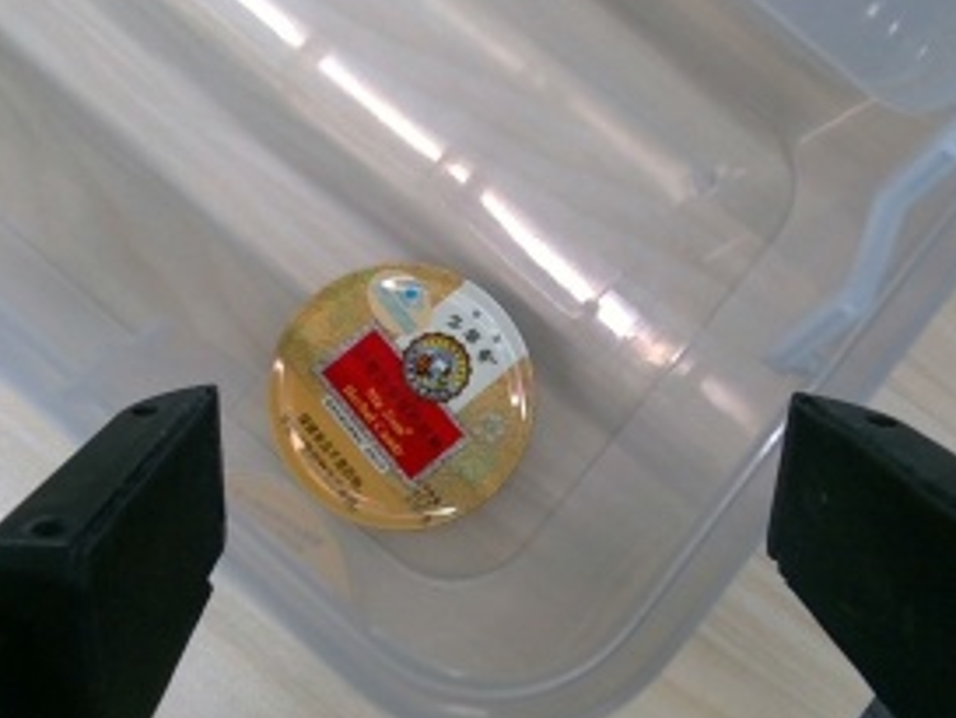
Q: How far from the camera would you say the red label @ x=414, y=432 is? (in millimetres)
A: 197
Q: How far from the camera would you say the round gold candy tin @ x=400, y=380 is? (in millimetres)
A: 198
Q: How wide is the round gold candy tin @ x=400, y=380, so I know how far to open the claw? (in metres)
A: 0.067
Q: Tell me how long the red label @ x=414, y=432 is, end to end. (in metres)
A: 0.035
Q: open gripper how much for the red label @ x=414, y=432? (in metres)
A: 0.014
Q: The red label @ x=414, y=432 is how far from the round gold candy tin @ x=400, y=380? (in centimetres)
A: 1.4
